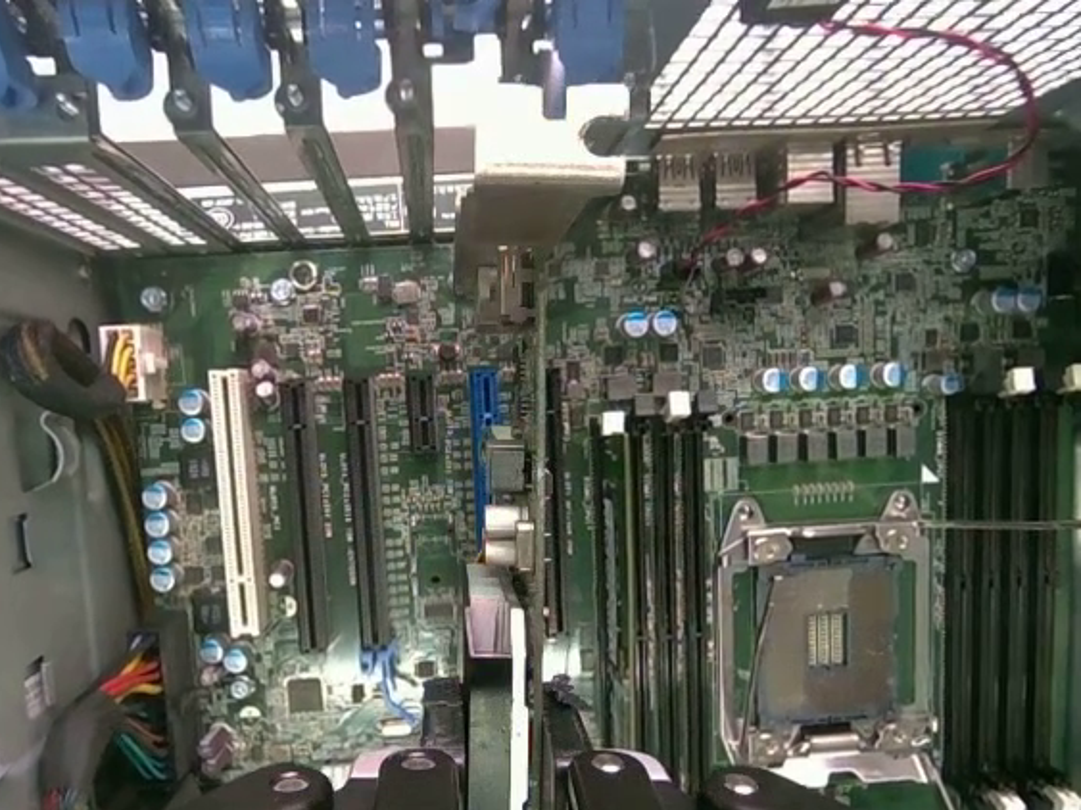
For the motherboard near (784, 440) to reach the CPU socket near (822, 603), which vertical direction in the image does it need to move?
Answer: down
Is the width of the CPU socket shorter than 0.049 m? Write 1 for yes and 0 for no.
Answer: 0
Toward which side of the image, left or right, must the CPU socket move to be horizontally centred?
Answer: left
With the wrist camera held in place, toward which side should the motherboard near (784, 440) be moved to centre it horizontally in the image?
Answer: left
